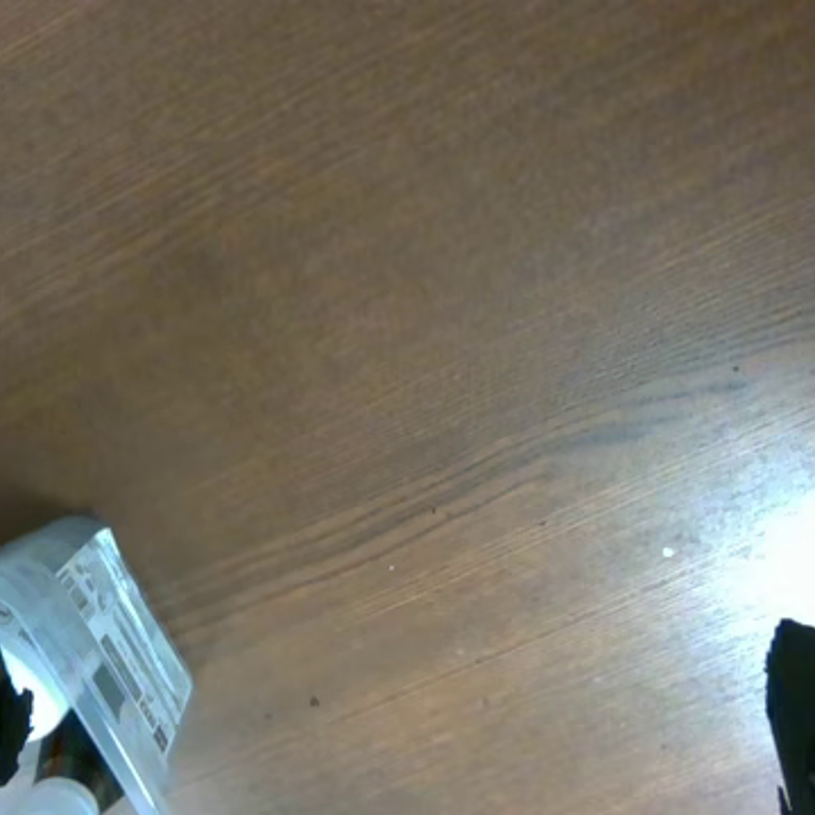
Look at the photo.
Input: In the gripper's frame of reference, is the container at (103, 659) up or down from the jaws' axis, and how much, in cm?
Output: Down: 14.1 cm
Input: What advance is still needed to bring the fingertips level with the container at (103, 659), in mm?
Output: 149 mm
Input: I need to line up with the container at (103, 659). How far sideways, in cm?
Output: Left: 10.3 cm
